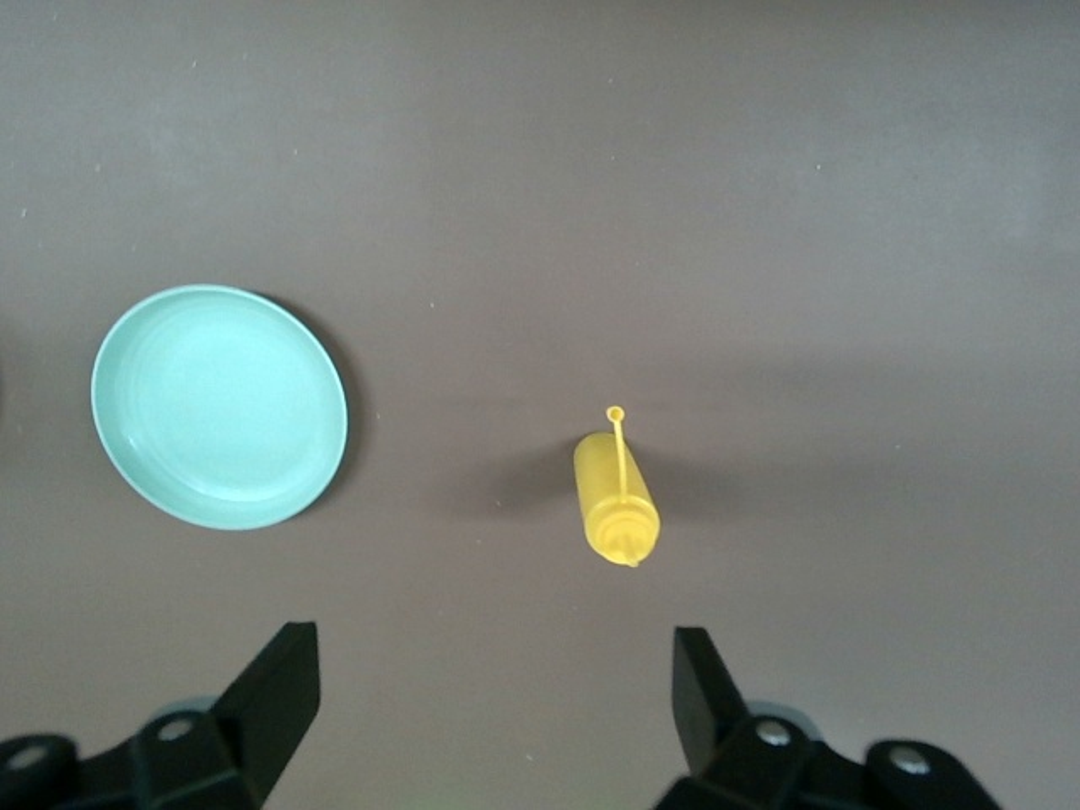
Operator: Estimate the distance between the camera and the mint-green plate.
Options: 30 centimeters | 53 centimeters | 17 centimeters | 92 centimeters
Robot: 53 centimeters
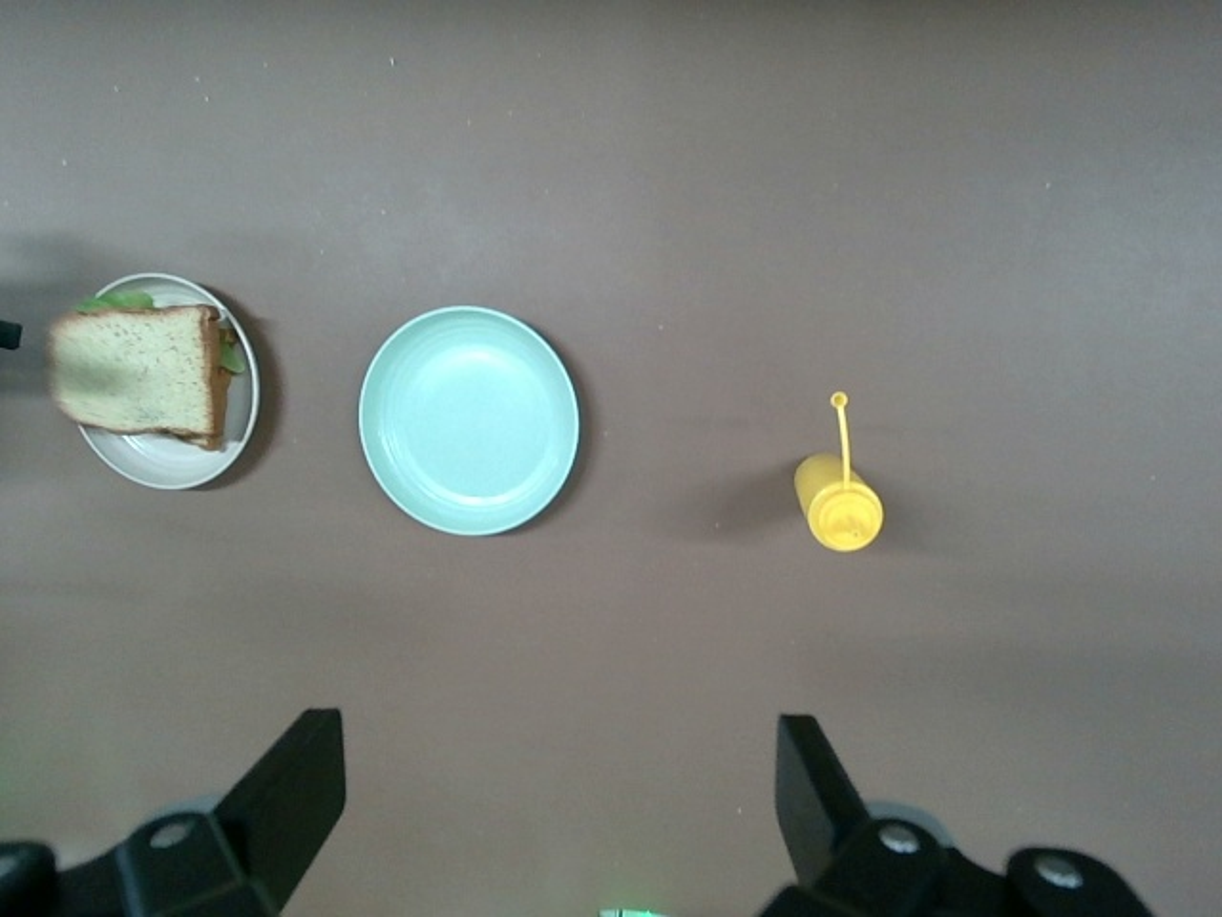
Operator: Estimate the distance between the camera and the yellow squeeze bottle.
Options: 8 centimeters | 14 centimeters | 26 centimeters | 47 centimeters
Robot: 47 centimeters
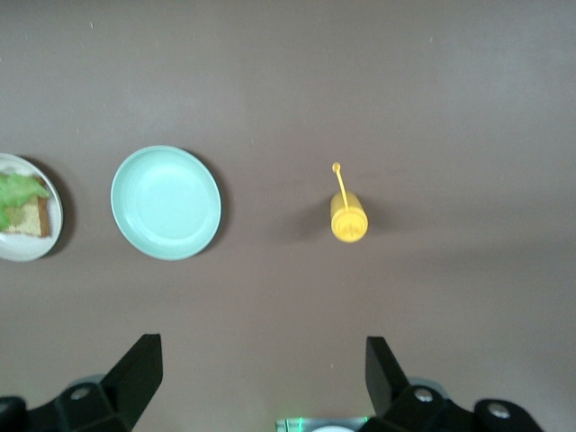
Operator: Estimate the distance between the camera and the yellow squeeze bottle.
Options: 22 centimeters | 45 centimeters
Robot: 45 centimeters
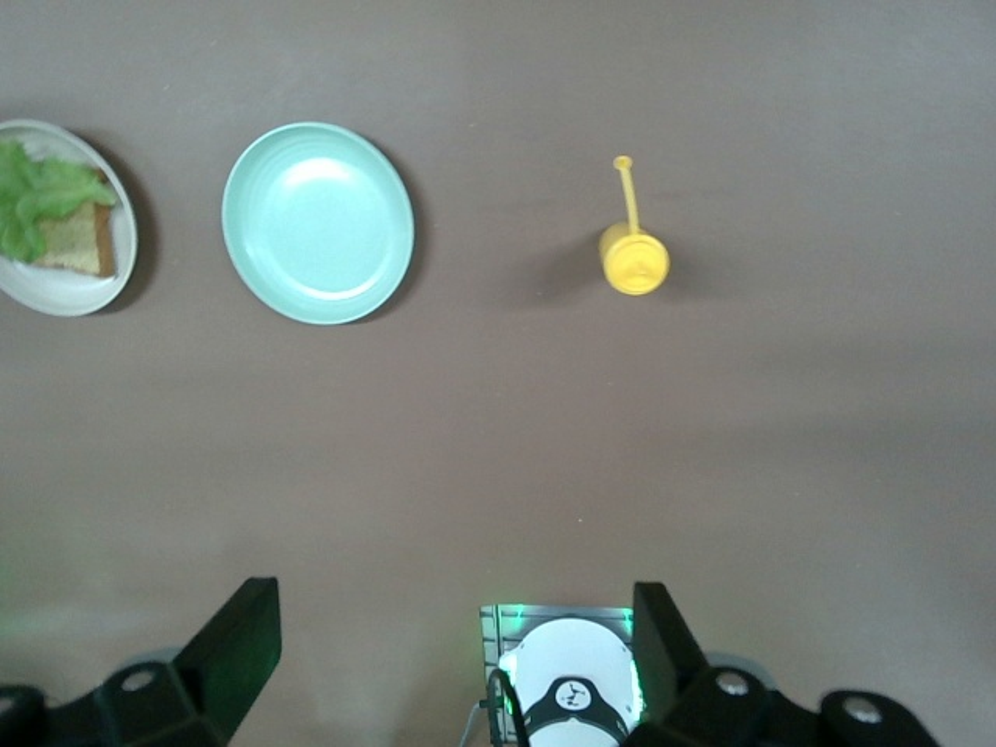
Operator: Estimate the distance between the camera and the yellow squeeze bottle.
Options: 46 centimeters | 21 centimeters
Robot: 46 centimeters
